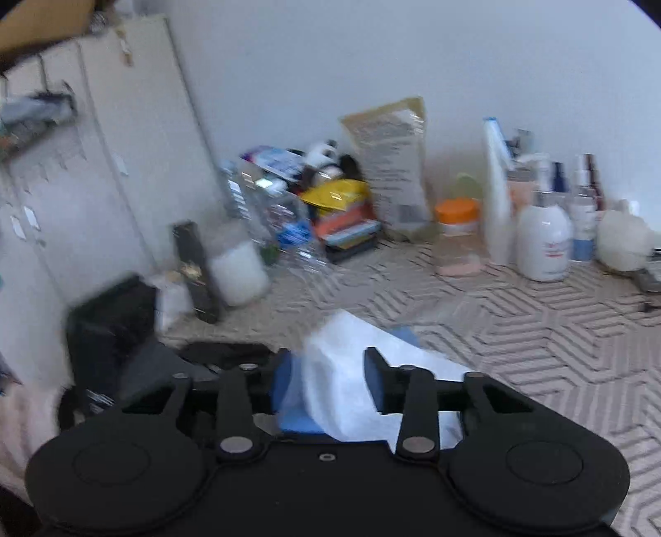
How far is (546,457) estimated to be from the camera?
45 mm

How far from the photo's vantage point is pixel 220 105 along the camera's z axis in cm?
76.3

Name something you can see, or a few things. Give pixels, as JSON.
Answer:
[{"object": "blue container", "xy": [302, 421]}, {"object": "white wipe", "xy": [339, 384]}]

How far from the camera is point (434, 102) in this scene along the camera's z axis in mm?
427

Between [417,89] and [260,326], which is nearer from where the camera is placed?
[260,326]

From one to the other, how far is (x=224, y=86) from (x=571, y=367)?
3.155ft

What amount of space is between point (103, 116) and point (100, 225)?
388mm

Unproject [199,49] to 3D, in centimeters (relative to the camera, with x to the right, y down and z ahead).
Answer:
(-39.8, -74.2, 68.4)

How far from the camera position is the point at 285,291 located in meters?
0.443

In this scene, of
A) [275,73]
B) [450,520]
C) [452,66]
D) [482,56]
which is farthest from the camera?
[275,73]

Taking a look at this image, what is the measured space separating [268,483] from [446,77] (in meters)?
0.545

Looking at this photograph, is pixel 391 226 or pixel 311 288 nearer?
pixel 311 288

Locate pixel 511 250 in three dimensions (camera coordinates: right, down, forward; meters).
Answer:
(0.212, -0.043, 0.309)

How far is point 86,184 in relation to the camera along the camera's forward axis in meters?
0.754

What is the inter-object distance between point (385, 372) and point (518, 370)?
169mm

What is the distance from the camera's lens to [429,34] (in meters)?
0.352

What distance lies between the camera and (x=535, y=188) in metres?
0.270

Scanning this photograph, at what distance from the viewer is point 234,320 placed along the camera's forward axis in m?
0.421
